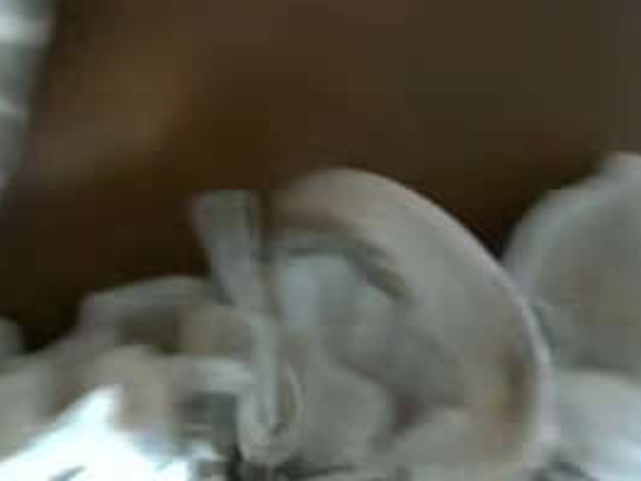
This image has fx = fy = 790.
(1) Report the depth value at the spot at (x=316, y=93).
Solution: approximately 9.7 cm
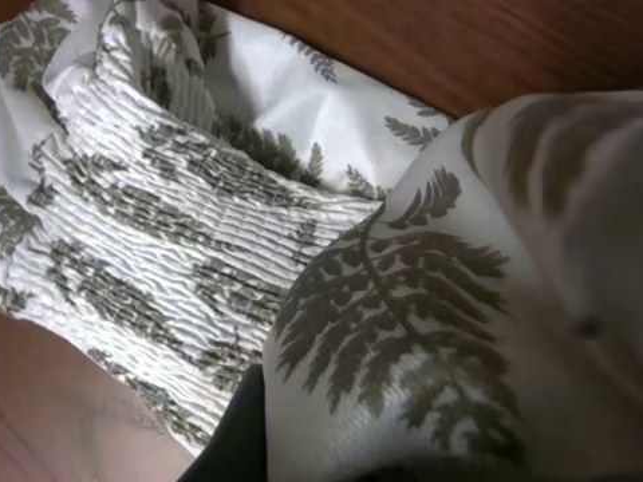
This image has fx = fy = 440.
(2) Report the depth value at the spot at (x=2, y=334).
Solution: approximately 23.9 cm
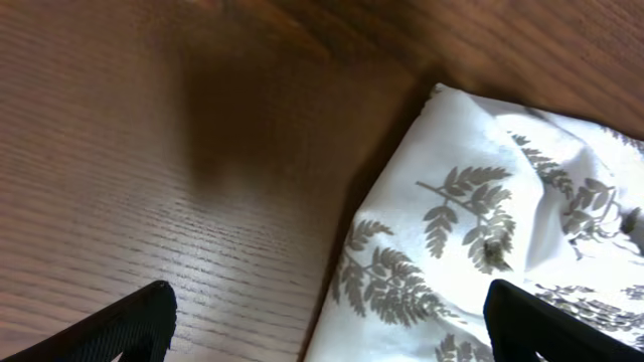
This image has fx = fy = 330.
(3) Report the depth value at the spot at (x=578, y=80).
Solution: approximately 21.0 cm
